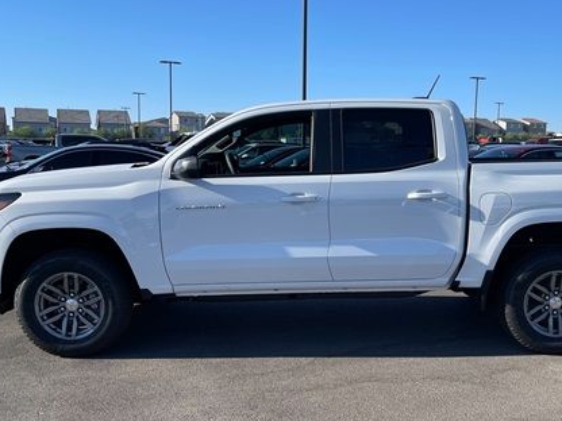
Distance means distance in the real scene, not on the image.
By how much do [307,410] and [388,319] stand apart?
7.59 feet

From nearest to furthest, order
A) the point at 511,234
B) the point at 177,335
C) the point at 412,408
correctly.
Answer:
the point at 412,408 < the point at 511,234 < the point at 177,335

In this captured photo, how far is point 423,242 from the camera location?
504cm

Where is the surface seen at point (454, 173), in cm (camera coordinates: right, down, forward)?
(136, -29, 507)

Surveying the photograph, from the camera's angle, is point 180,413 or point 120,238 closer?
point 180,413

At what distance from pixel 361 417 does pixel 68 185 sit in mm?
2905

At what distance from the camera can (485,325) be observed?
5.96 metres

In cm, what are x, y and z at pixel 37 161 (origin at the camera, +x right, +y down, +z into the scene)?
(-466, -94, 1297)

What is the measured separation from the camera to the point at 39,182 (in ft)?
17.4

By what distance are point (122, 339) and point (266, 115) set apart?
232 centimetres

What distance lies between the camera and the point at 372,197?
501cm

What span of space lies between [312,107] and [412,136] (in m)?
0.84

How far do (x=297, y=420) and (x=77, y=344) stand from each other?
212 cm

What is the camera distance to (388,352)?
523 cm

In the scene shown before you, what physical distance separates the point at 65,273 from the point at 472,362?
3.25 meters

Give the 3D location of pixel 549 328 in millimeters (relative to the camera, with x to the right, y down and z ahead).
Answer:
(2161, 951, 5113)

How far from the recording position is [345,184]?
16.6ft

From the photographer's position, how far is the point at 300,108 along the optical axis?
5.26 m

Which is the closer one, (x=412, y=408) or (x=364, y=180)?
(x=412, y=408)

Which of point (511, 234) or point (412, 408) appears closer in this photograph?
point (412, 408)

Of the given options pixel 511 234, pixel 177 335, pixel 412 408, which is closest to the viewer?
pixel 412 408

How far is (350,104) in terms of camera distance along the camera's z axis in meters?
5.27

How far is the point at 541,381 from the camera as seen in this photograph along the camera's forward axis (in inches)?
179
